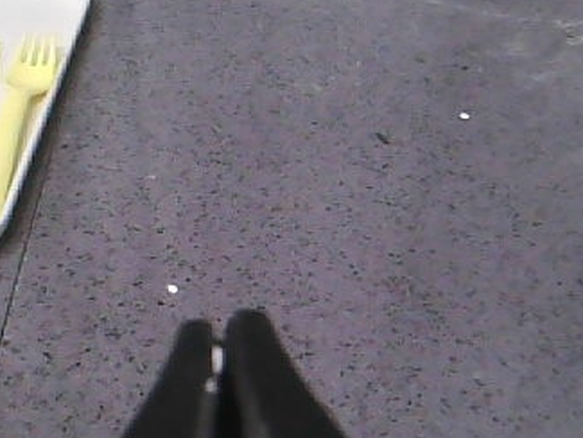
| pixel (x=103, y=112) observed depth | 452 millimetres |
| distance pixel (x=397, y=185) to pixel (x=171, y=99) | 129 millimetres |
| pixel (x=564, y=151) observed depth | 477 millimetres |
| range to pixel (x=370, y=189) | 434 millimetres |
| line length pixel (x=427, y=139) to pixel (x=370, y=189) | 57 millimetres |
| pixel (x=103, y=112) to pixel (x=6, y=113) straight line | 51 millimetres |
| pixel (x=6, y=113) z distance from camera | 423 millimetres |
| depth at pixel (x=171, y=99) | 469 millimetres |
